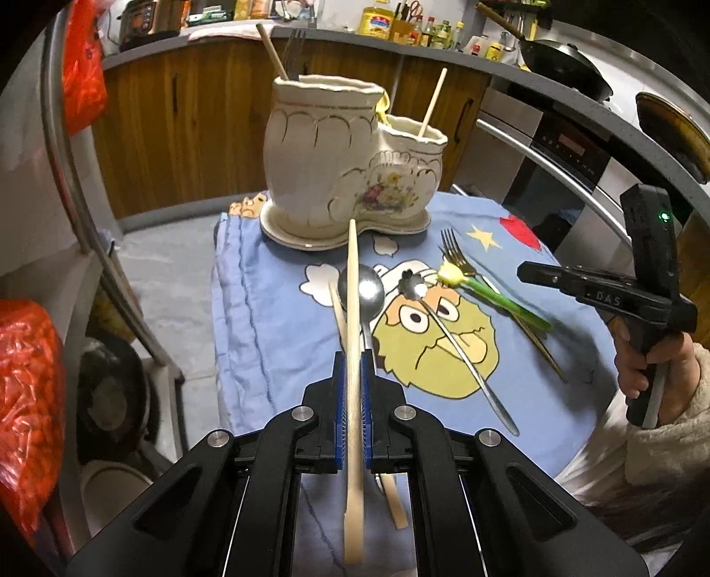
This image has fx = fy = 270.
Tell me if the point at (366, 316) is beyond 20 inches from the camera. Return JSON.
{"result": false}
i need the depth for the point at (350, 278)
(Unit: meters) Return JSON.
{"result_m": 0.166}
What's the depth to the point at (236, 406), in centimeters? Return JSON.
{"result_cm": 14.8}
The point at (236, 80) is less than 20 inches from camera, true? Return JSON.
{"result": false}
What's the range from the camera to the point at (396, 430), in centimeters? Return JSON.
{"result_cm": 7.4}
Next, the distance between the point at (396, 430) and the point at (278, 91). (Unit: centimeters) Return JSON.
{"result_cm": 20.9}
